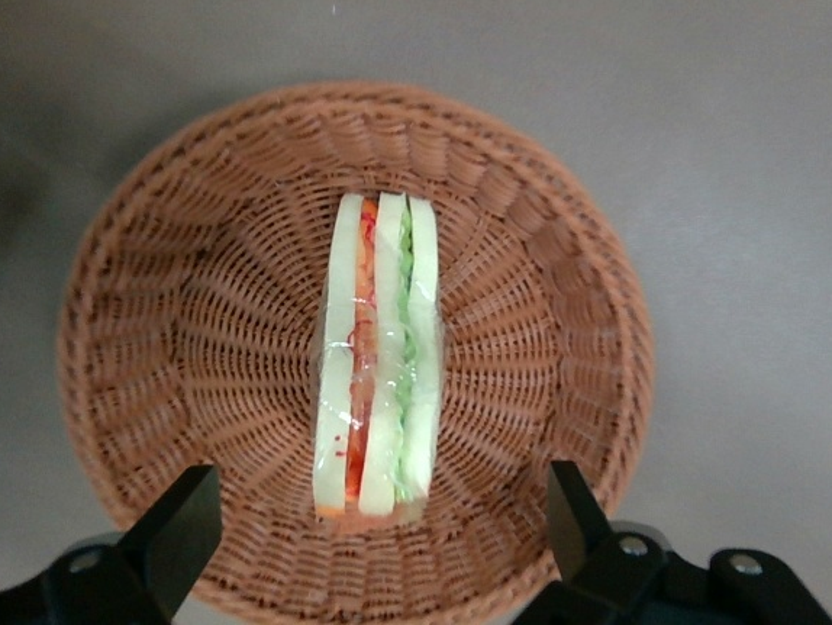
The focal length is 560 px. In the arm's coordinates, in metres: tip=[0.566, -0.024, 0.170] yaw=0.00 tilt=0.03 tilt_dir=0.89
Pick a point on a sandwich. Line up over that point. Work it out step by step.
Sandwich: pixel (379, 356)
Going straight down, the gripper lands at: (427, 384)
Error right in the picture ≈ -0.020 m
Error up in the picture ≈ 0.013 m
Picture right, in the arm's axes = (cos(yaw), sin(yaw)) = (cos(0.00), sin(0.00)) = (1.000, 0.000)
Picture up, in the arm's axes = (-sin(yaw), cos(yaw)) = (0.000, 1.000)
Move = error right * picture right + error up * picture up = -0.020 * (1.000, 0.000) + 0.013 * (0.000, 1.000) = (-0.020, 0.013) m
Target = tip + move = (0.566, -0.024) + (-0.020, 0.013) = (0.546, -0.011) m
Length of the move = sqrt((-0.020)^2 + 0.013^2) = 0.024 m
Lined up before the move (within 0.02 m)? 0.024 >= 0.02, so no
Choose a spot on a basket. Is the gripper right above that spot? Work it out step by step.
Basket: pixel (167, 292)
Going straight down, the gripper lands at: (427, 384)
Error right in the picture ≈ -0.142 m
Error up in the picture ≈ 0.030 m
Picture right, in the arm's axes = (cos(yaw), sin(yaw)) = (cos(0.00), sin(0.00)) = (1.000, 0.000)
Picture up, in the arm's axes = (-sin(yaw), cos(yaw)) = (0.000, 1.000)
Move = error right * picture right + error up * picture up = -0.142 * (1.000, 0.000) + 0.030 * (0.000, 1.000) = (-0.142, 0.030) m
Target = tip + move = (0.566, -0.024) + (-0.142, 0.030) = (0.424, 0.006) m
Length of the move = sqrt((-0.142)^2 + 0.030^2) = 0.145 m
Lined up (within 0.02 m)? 0.145 >= 0.02, so no
